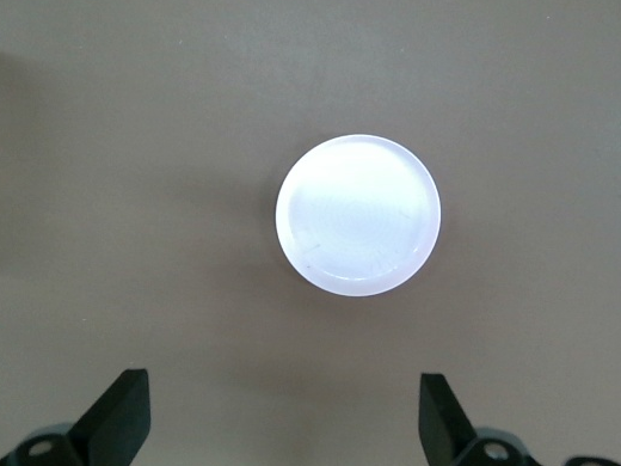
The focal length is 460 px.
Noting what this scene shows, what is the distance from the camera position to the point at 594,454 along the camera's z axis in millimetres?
595

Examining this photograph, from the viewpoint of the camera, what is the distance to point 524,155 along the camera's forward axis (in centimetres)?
51.2

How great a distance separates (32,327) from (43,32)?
345mm

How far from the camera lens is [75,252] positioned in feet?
1.799

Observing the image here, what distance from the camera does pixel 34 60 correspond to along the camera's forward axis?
50.0 cm

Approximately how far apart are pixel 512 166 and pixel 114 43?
46.1 cm

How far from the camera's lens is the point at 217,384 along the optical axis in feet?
1.915

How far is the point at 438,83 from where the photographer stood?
49.6 cm

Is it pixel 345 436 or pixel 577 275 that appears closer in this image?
pixel 577 275

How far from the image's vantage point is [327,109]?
50.5 centimetres

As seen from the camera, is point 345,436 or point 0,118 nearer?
point 0,118

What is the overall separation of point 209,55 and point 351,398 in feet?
1.443

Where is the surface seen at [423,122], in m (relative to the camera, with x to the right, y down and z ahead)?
(0.125, -0.123, 0.506)

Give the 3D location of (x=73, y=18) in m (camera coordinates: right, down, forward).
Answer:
(-0.255, -0.231, 0.489)

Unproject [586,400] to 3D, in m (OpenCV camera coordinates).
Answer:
(0.349, 0.212, 0.579)

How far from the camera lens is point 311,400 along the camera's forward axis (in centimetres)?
58.6

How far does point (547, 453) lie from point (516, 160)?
1.257ft

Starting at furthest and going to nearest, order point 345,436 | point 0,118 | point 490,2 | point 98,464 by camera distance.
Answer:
point 345,436
point 0,118
point 490,2
point 98,464

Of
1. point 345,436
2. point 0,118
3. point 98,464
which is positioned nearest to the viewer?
point 98,464

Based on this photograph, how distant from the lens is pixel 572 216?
1.726ft

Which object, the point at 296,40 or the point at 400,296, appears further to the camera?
the point at 400,296

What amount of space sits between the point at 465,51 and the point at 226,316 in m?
0.406

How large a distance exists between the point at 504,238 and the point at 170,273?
39.5 centimetres
